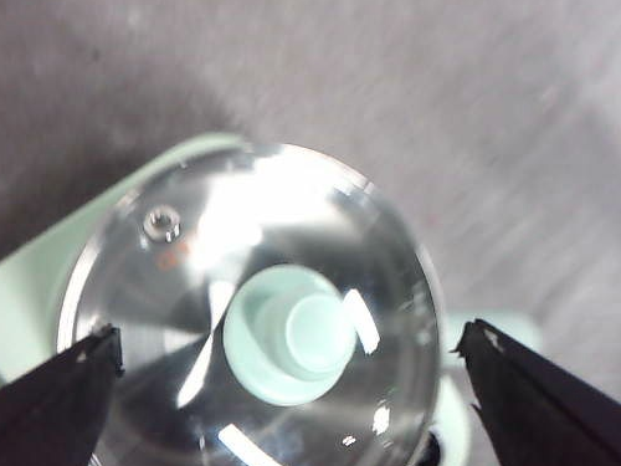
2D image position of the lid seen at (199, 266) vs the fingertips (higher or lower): higher
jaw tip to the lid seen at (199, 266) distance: 0.10 meters
